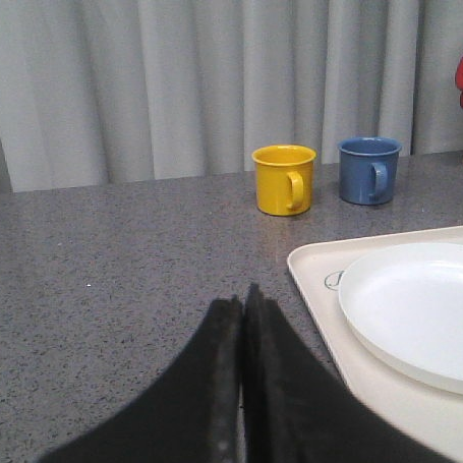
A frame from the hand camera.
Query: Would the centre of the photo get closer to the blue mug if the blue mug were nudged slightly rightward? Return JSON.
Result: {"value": "no"}
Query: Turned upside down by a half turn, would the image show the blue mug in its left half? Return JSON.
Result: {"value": "yes"}
